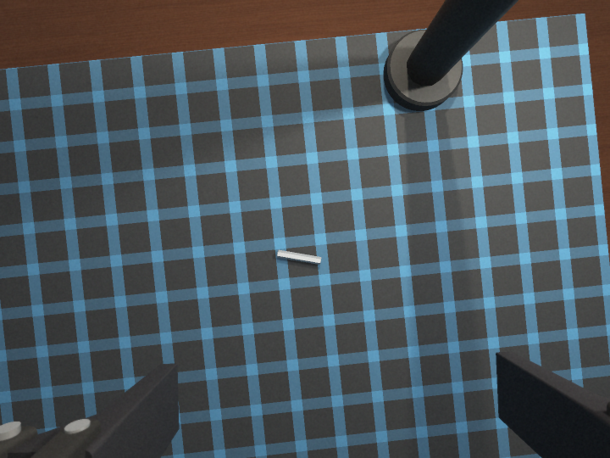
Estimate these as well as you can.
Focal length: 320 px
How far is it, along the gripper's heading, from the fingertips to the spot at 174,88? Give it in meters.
0.279 m
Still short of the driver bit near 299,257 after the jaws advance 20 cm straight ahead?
yes
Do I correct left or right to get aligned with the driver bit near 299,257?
left
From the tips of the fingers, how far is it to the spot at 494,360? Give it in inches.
15.0 in
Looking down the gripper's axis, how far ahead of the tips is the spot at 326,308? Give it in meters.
0.287 m
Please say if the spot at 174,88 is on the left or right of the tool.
left
